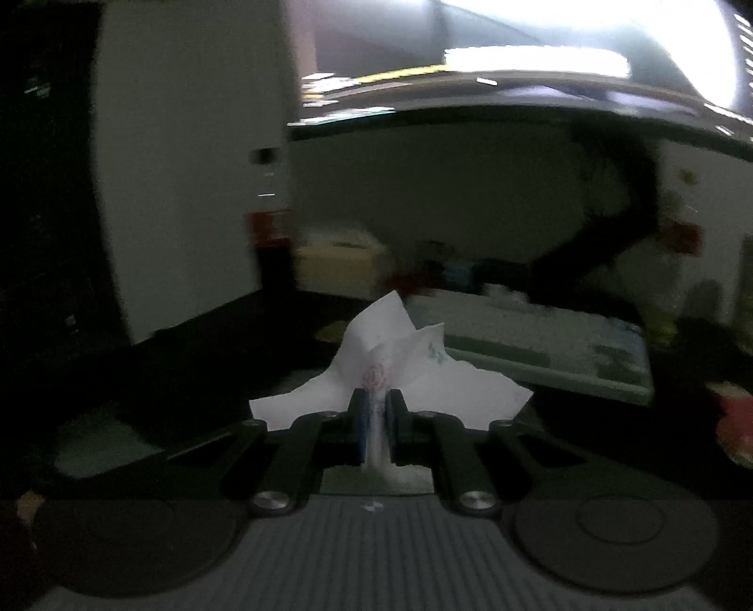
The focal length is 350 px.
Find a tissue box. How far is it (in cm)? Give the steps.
Position in the image: (339, 267)
Endpoints: (339, 296), (351, 224)
Size in the image = sqrt((351 - 339)^2 + (296 - 224)^2) = 73 px
Physical size: about 12.0 cm
Depth = focal length * physical size / size in the image = 350 * 12.0 / 73 = 57.5 cm
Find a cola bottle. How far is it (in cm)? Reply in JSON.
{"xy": [268, 226], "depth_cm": 40.7}
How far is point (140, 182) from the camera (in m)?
0.935
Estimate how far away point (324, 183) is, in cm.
69.8
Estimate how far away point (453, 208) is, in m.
0.584
